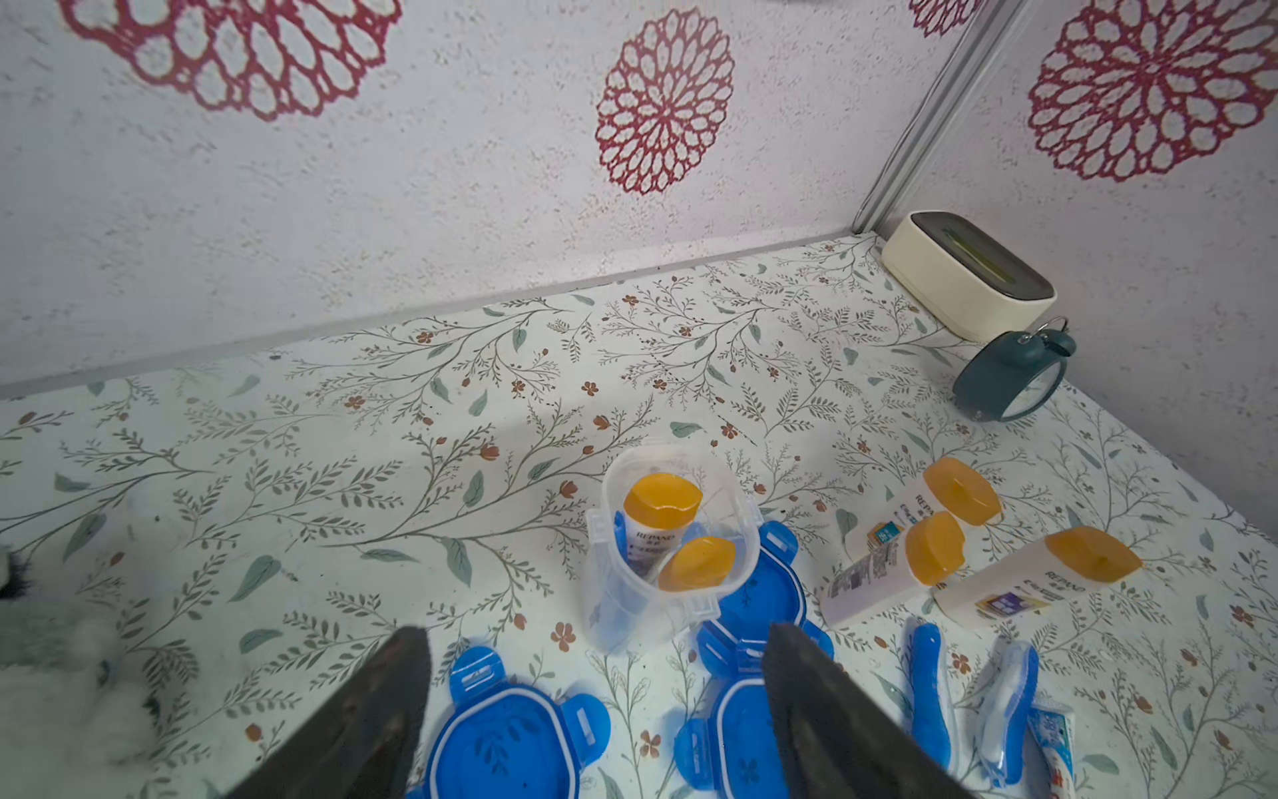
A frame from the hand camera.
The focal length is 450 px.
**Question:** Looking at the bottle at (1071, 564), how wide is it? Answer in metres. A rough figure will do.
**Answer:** ~0.04m

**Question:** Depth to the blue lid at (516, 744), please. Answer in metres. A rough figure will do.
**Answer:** ~0.27m

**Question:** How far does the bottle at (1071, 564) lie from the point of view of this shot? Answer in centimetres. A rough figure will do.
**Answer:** ~28cm

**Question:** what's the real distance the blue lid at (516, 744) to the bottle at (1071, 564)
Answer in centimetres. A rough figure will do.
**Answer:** ~36cm

